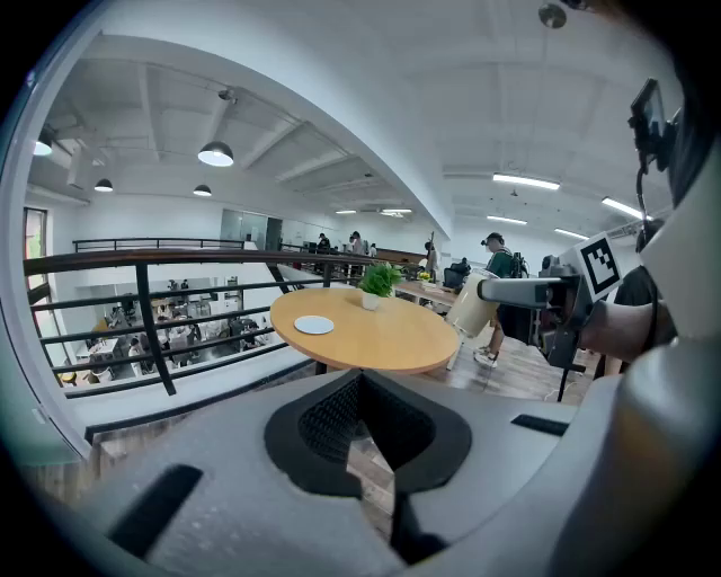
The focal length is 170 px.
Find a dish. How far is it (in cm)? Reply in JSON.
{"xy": [313, 326], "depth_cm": 62.6}
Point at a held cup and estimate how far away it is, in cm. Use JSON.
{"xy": [473, 308], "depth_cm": 18.3}
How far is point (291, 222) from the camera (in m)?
6.385
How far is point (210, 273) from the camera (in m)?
4.401
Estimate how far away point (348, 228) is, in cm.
662.7
